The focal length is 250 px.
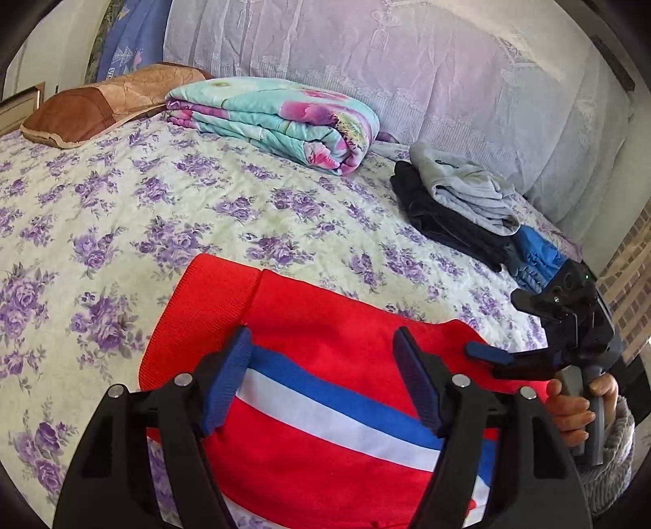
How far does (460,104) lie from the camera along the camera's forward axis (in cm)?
58.3

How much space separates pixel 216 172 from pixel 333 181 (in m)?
0.184

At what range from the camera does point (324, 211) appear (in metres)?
0.297

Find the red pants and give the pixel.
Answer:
(326,338)

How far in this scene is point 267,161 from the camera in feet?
1.199

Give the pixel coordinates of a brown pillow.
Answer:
(102, 102)

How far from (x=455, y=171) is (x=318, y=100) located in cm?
32.2

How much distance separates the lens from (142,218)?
188mm

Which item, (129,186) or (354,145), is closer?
(129,186)

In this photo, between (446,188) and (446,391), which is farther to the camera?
(446,188)

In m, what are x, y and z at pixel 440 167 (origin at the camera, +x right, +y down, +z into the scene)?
(0.214, -0.180, 0.388)

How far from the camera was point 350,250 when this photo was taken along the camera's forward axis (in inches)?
10.48

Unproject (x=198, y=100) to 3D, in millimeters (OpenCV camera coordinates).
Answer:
(-253, -342, 381)

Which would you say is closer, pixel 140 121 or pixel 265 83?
pixel 140 121

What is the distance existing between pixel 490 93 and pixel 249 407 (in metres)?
0.957

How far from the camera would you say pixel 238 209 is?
0.838 feet

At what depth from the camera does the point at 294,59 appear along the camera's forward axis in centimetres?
59.6

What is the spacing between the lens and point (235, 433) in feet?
0.309

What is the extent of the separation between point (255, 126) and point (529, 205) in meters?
0.929
